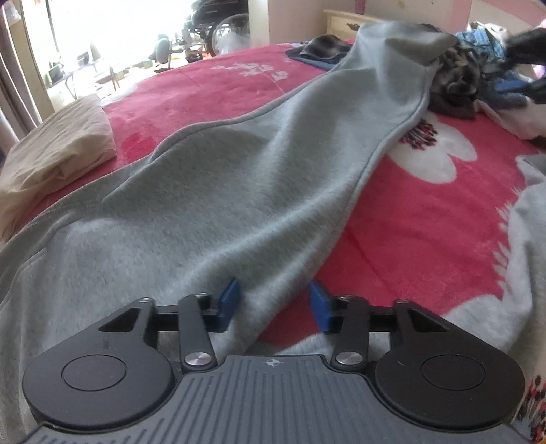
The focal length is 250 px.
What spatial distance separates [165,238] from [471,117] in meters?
0.523

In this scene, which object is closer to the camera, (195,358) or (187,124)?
(195,358)

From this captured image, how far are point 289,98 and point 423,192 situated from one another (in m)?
0.231

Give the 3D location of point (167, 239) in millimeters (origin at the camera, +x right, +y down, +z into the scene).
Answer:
(-86, 11, 194)

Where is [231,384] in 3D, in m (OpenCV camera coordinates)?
(-0.010, 0.038, 0.053)

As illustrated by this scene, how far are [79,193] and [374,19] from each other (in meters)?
1.523

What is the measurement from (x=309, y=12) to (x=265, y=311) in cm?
180.9

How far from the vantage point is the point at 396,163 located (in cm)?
25.1

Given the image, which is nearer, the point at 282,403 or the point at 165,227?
the point at 282,403

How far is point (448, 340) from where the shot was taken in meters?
0.061

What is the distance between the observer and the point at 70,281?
155mm

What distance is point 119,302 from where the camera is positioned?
0.149m

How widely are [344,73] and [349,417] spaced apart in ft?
1.578

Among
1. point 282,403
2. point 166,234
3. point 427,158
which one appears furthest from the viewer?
point 427,158

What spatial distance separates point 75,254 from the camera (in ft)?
0.557

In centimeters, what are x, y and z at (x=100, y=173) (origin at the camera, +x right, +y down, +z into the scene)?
(-21.7, -6.4, 26.4)

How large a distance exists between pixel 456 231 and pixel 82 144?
1.407 ft

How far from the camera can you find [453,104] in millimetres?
349

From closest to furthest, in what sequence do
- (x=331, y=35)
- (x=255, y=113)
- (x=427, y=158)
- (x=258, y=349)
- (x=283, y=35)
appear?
(x=258, y=349)
(x=427, y=158)
(x=255, y=113)
(x=331, y=35)
(x=283, y=35)

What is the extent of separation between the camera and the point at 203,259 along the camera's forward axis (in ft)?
0.587

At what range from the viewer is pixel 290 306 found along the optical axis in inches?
6.42

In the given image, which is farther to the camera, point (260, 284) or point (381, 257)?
point (381, 257)

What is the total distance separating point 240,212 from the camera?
0.211 meters
